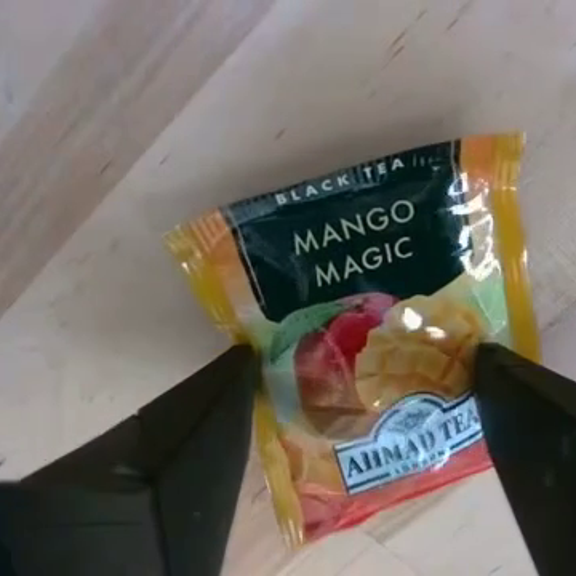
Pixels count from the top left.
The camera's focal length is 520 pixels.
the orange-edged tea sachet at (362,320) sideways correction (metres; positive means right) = -0.004
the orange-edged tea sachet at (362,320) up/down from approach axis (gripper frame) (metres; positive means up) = +0.017
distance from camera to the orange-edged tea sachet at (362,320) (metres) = 0.094
